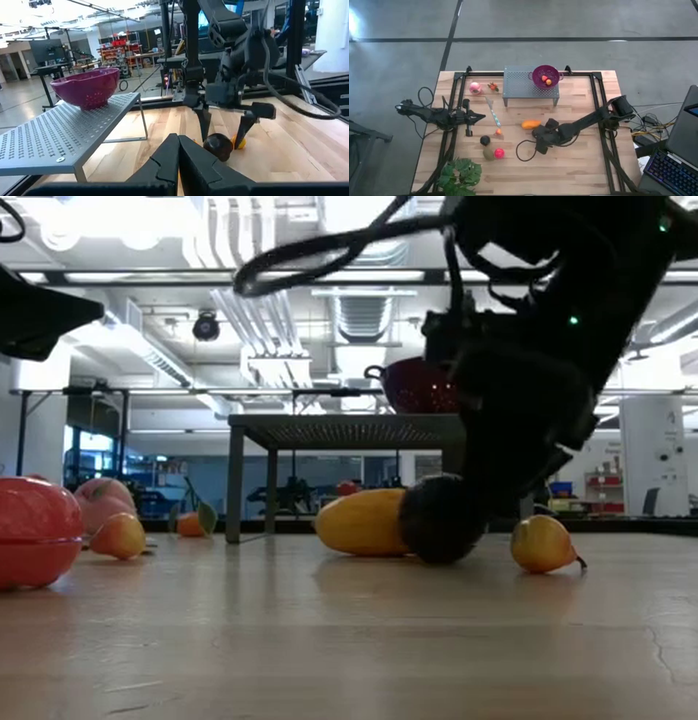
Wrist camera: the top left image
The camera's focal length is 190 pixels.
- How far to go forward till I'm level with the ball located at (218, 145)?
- around 22.2 cm
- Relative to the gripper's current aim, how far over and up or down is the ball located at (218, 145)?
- 9.9 cm to the right, then 13.5 cm down
